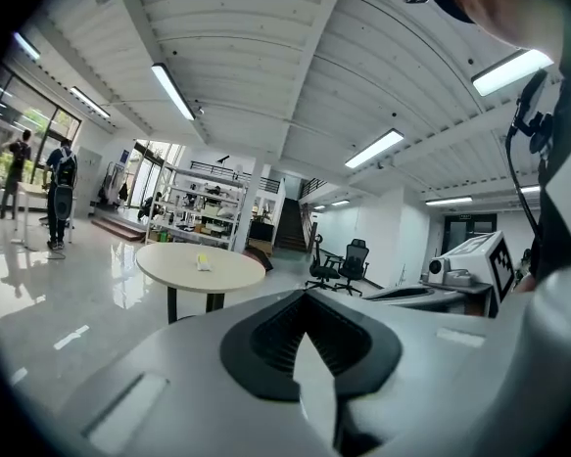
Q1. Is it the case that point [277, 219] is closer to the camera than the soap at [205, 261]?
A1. no

